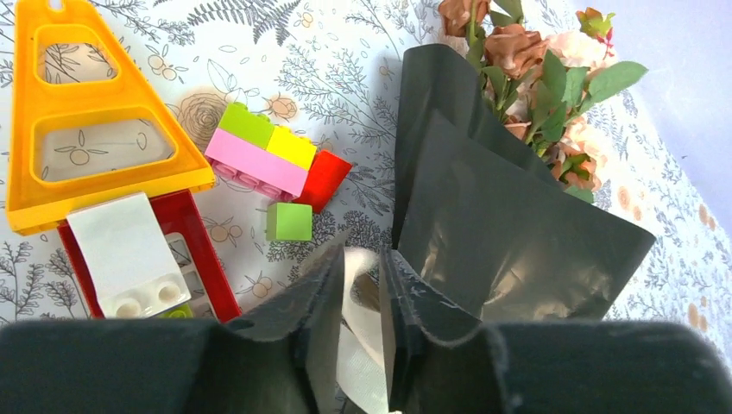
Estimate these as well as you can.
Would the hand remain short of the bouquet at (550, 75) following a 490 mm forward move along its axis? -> No
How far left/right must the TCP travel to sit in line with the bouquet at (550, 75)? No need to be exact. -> Right 156 mm
